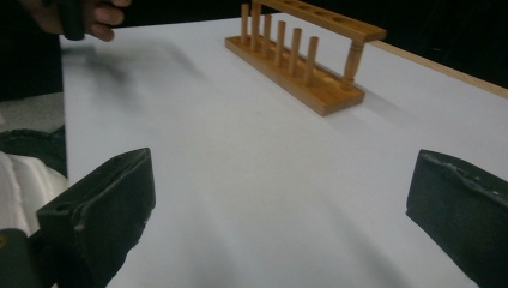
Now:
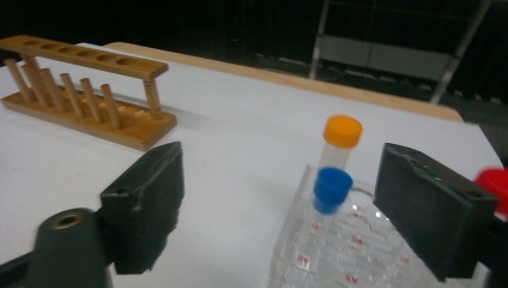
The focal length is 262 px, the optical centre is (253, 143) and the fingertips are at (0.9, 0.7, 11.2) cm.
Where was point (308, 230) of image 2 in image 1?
out of view
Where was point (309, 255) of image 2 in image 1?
out of view
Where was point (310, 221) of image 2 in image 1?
out of view
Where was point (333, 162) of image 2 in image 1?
out of view
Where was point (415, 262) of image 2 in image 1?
out of view
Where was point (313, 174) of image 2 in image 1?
out of view
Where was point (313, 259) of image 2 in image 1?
out of view
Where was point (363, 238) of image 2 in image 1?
out of view
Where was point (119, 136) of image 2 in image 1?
[304, 92]
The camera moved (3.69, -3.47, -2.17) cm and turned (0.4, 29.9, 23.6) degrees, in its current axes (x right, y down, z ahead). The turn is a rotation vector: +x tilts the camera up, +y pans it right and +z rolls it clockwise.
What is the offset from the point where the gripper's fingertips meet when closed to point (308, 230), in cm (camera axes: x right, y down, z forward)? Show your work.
Same point in image 1: out of view, so can't triangulate
Estimated depth ≈ 15.0 cm
Right of the camera = (x - centre x) · depth / focal length = (308 - 253) · 15.0 / 262 = 3.1 cm
Down from the camera = (y - centre y) · depth / focal length = (230 - 143) · 15.0 / 262 = 5.0 cm
Offset = (right, down, depth) - fingertips = (3.1, 5.0, 15.0) - (0.9, 0.7, 11.2) = (2.2, 4.3, 3.8) cm
Between the fingers? no
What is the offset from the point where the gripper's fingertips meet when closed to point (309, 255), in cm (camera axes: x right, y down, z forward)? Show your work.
Same point in image 1: out of view, so can't triangulate
Estimated depth ≈ 13.9 cm
Right of the camera = (x - centre x) · depth / focal length = (309 - 253) · 13.9 / 262 = 3.0 cm
Down from the camera = (y - centre y) · depth / focal length = (255 - 143) · 13.9 / 262 = 5.9 cm
Offset = (right, down, depth) - fingertips = (3.0, 5.9, 13.9) - (0.9, 0.7, 11.2) = (2.1, 5.2, 2.7) cm
Between the fingers? no
